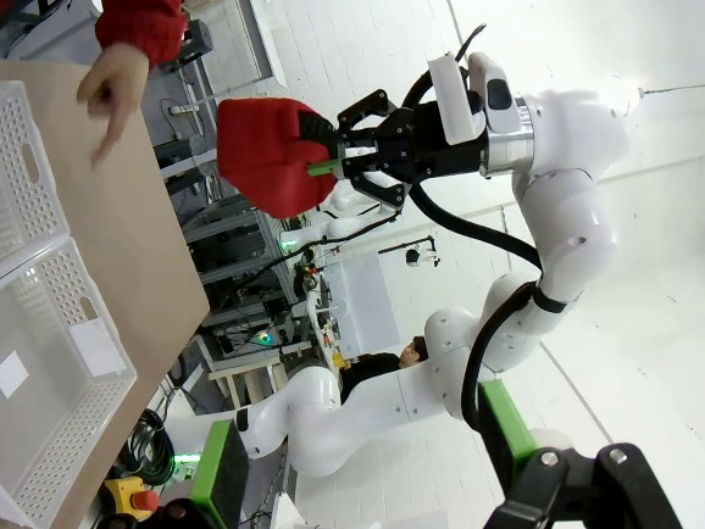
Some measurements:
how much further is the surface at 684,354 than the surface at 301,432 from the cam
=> 2.14 m
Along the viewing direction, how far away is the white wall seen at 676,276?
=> 3.88 m
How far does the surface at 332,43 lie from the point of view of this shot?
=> 3.46 m
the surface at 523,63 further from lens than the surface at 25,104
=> Yes
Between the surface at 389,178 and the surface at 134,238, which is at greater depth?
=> The surface at 134,238
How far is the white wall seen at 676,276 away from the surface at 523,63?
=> 2.75 m
